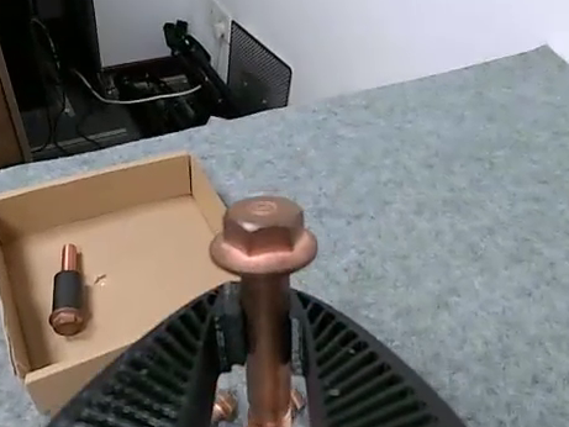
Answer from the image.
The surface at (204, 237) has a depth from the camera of 464 mm.
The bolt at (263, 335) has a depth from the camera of 129 mm.
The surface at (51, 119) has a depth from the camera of 1629 mm.
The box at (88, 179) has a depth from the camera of 450 mm.
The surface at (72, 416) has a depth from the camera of 89 mm.
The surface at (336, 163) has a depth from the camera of 544 mm.
